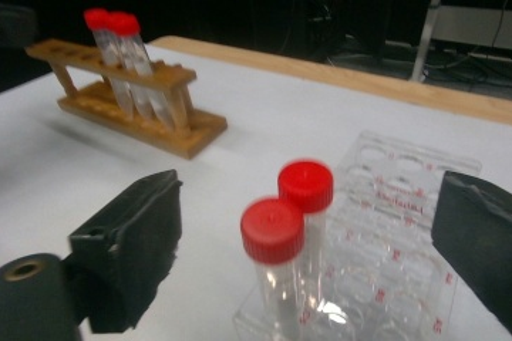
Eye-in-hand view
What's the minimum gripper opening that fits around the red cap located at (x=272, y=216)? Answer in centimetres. 2.0
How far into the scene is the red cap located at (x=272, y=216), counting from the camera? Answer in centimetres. 10.1
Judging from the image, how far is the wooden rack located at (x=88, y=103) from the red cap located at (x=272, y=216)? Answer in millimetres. 405
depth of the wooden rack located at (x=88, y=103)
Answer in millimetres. 406
